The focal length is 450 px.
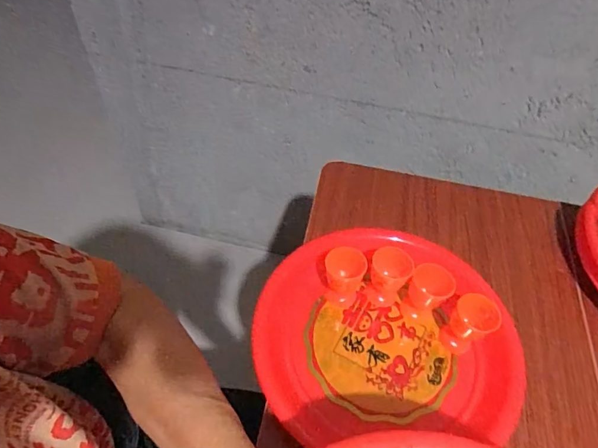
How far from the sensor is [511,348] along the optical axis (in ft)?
1.403

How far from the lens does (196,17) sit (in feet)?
2.425

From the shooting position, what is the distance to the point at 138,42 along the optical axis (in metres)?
0.792

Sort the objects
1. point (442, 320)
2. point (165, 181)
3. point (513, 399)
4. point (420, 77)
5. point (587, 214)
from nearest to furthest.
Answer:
point (513, 399) → point (442, 320) → point (587, 214) → point (420, 77) → point (165, 181)

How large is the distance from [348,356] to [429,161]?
0.522 meters

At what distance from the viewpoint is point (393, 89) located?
75.7cm

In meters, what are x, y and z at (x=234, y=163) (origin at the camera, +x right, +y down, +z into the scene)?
(-0.140, -0.131, 0.971)

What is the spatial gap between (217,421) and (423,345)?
0.260 metres

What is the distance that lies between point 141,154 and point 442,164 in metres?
0.637

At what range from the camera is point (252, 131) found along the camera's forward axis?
0.897 m

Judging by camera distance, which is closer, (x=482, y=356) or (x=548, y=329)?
(x=482, y=356)

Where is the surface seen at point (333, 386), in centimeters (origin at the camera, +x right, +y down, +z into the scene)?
(3.3, 15.7, 42.7)

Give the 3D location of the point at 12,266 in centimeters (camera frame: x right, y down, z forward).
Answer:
(-16.8, 2.5, 26.0)

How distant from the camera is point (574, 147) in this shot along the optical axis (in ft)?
2.506

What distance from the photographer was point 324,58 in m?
0.741

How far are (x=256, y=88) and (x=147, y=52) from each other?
20.5 cm

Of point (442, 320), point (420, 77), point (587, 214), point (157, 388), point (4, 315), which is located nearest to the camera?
point (4, 315)

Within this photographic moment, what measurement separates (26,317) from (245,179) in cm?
75.5

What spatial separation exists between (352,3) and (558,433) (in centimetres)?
60.5

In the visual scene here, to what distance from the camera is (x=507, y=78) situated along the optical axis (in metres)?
0.698

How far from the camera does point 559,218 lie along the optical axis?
1.939 ft

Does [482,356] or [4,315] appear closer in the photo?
[4,315]

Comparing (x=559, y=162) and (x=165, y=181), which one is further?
(x=165, y=181)
